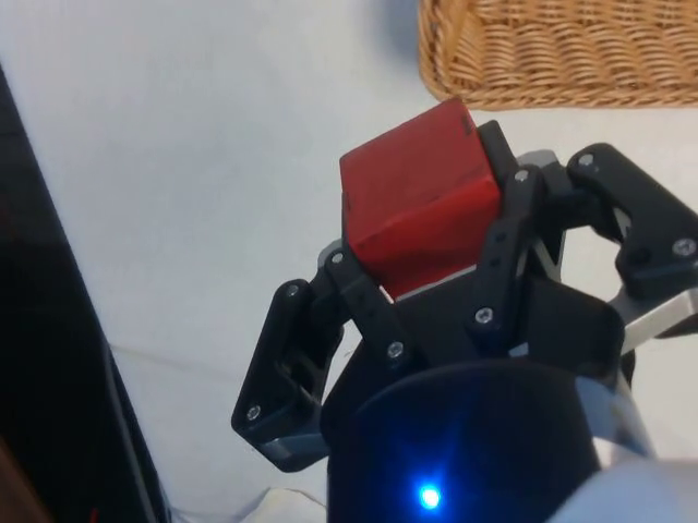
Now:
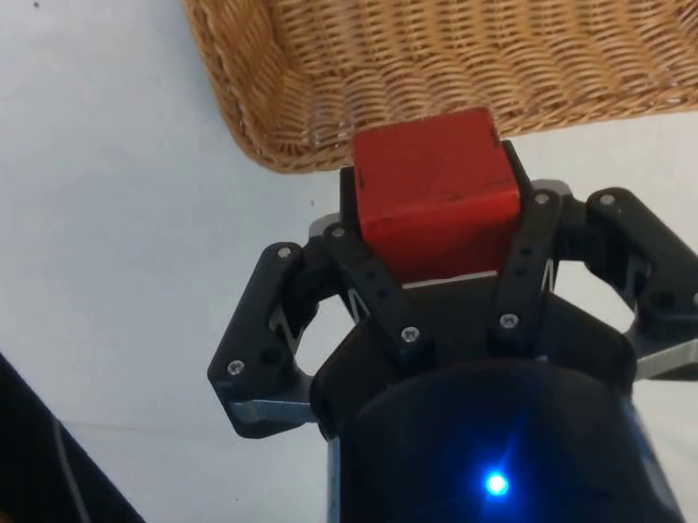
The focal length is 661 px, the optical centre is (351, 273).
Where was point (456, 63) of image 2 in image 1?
[621, 33]
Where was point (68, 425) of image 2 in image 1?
[114, 350]
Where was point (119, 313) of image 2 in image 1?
[208, 236]
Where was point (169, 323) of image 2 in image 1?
[252, 254]
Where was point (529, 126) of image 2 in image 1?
[689, 100]
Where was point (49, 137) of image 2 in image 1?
[207, 39]
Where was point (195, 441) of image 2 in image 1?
[232, 385]
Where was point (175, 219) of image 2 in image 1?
[297, 147]
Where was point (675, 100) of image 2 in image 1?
out of view
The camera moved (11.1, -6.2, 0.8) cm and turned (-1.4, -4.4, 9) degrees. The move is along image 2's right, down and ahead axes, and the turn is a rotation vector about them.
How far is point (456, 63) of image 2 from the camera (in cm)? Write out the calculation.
Match in image 1: (621, 33)
Lens distortion: small
Without the rotation = (621, 33) rotated by (1.4, 4.4, -9) degrees = (641, -39)
Shift in x = 641 − 456 = 185 px
Pixels from centre = 641 − 351 = 290 px
Depth = (focal length × move right − pixels from centre × move ahead) / shift = (661 × 11.1 − 290 × 0.8) / 185 = (7337.1 − 232) / 185 = 7105.1 / 185 = 38.4 cm
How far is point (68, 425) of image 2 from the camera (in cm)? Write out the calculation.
Match in image 1: (114, 350)
Lens distortion: small
Without the rotation = (114, 350) rotated by (1.4, 4.4, -9) degrees = (183, 363)
Shift in x = 183 − 68 = 115 px
Pixels from centre = 183 − 351 = -168 px
Depth = (focal length × move right − pixels from centre × move ahead) / shift = (661 × 11.1 − (-168) × 0.8) / 115 = (7337.1 − (-134.4)) / 115 = 7471.5 / 115 = 65.0 cm
